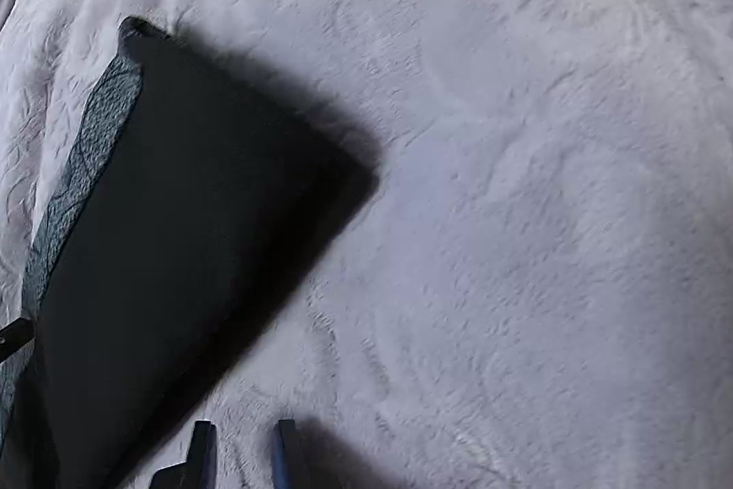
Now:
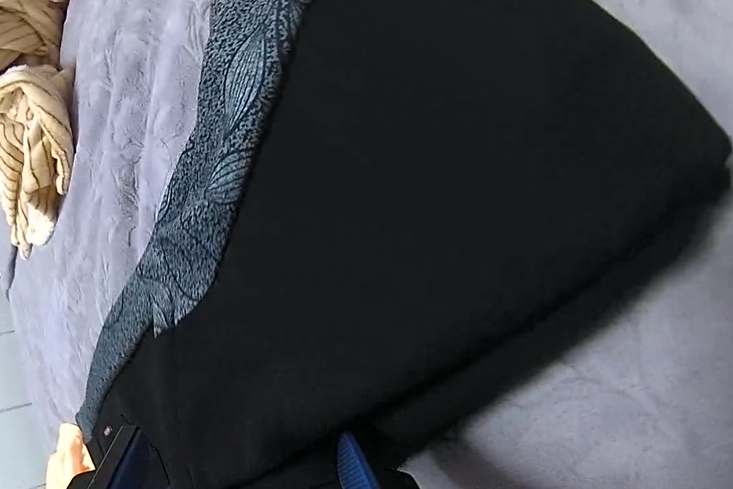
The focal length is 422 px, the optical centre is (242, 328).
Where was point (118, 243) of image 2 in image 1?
out of view
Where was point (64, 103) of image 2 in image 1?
out of view
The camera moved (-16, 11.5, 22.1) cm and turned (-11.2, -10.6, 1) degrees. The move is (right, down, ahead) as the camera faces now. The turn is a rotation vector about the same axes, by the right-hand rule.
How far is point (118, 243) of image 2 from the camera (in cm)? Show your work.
Same point in image 1: out of view, so can't triangulate
Depth: about 33.2 cm
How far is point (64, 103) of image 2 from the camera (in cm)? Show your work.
Same point in image 1: out of view, so can't triangulate
Depth: about 41.2 cm
